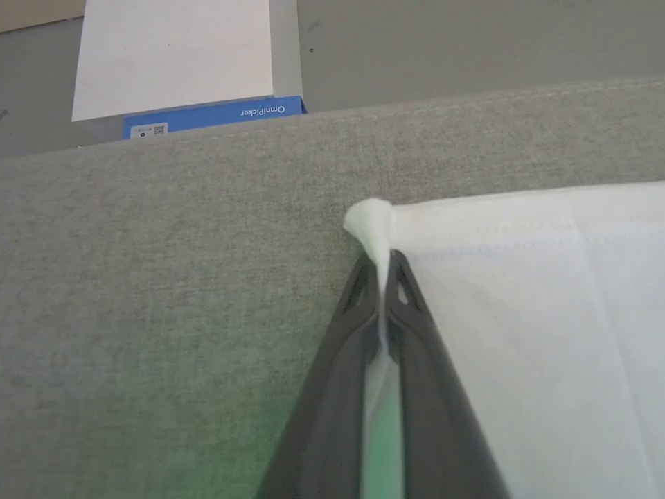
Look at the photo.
Point column 47, row 482 has a depth from the camera of 92 millimeters.
Point column 7, row 427 lies at roughly 97 millimeters from the camera.
From where the picture was taken, point column 14, row 398 is about 98 millimeters away.
Point column 102, row 417 sits 92 millimeters from the camera.
A string stretched from point column 14, row 398 to point column 7, row 427 would measure 8 millimeters.
Looking through the camera, point column 9, row 202 is about 121 millimeters away.
The z-distance from the camera to point column 232, row 400 is 87 millimeters.
Point column 129, row 413 sits 91 millimeters from the camera.
